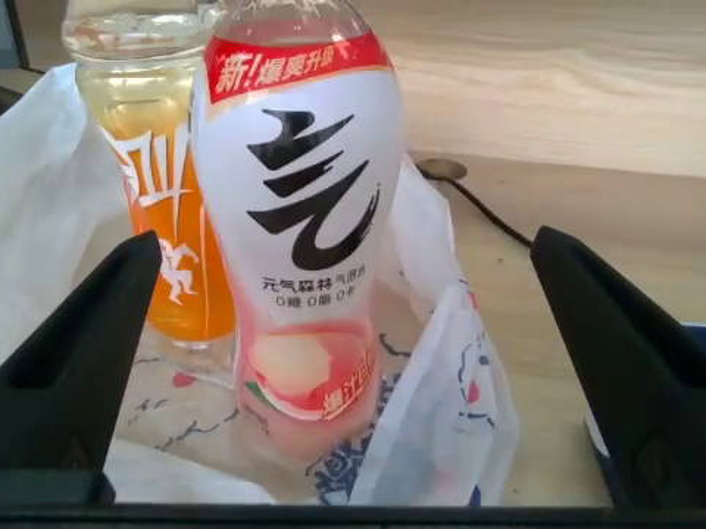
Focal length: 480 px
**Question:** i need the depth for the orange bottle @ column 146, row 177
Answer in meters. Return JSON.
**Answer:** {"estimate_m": 0.177}

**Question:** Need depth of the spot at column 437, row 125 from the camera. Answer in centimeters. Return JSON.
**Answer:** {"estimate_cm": 45.0}

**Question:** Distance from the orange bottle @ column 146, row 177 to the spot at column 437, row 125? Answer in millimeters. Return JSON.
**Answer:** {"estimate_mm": 329}

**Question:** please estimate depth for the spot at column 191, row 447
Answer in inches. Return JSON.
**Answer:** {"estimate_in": 8.2}

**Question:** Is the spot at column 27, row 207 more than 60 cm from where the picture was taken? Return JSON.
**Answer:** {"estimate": false}

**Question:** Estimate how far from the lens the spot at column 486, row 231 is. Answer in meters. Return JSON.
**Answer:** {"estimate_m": 0.358}

